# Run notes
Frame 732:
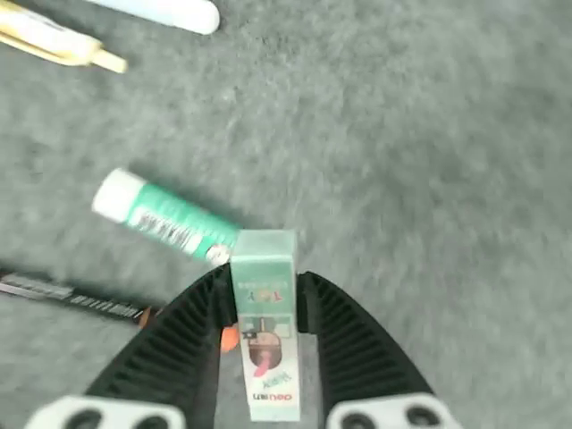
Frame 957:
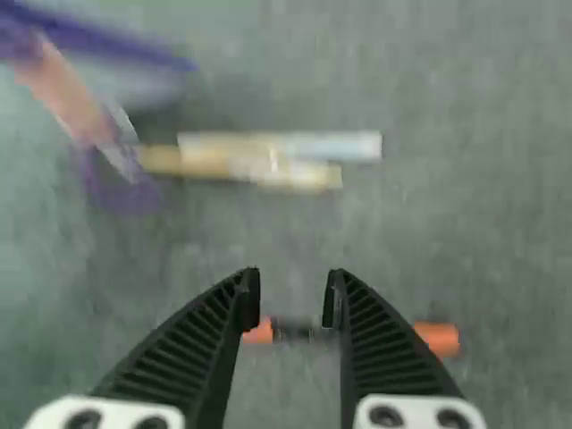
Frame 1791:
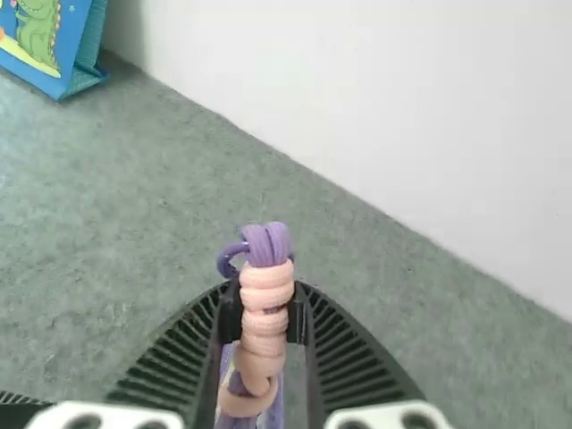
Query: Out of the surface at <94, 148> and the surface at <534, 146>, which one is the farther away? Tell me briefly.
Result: the surface at <94, 148>
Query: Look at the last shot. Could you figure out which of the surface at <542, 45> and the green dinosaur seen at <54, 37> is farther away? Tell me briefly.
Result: The green dinosaur seen at <54, 37>, by depth.
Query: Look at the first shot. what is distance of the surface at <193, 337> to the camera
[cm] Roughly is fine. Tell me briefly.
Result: I'd estimate 10 cm.
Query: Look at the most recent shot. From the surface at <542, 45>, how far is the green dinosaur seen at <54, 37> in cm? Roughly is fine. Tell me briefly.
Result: Roughly 53 cm.
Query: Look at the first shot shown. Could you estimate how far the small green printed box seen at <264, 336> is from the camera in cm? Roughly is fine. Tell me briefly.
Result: That's 12 cm.
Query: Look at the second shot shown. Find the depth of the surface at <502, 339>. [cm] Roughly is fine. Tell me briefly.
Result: About 26 cm from the camera.
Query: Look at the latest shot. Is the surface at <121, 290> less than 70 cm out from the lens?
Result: yes
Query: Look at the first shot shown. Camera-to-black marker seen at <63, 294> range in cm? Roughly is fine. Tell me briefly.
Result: Approximately 19 cm.
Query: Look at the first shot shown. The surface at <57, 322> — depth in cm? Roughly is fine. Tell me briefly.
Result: It's about 20 cm away.
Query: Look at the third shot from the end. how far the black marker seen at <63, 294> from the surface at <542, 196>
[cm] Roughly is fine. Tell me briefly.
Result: The distance is about 23 cm.
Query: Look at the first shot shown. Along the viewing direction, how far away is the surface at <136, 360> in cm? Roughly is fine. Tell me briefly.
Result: 9 cm.
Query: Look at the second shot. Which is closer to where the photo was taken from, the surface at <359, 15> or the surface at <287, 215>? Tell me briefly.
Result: The surface at <287, 215> is closer to the camera.
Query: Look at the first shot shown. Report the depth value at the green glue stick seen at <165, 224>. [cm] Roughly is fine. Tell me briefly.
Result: 16 cm.
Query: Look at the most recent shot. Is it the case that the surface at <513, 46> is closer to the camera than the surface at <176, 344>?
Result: no
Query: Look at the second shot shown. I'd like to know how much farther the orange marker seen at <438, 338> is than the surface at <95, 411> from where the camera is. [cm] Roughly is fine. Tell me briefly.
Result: My estimate is 18 cm.
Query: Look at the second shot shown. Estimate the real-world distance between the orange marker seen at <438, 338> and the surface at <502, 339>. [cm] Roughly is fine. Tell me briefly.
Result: Around 5 cm, point to point.
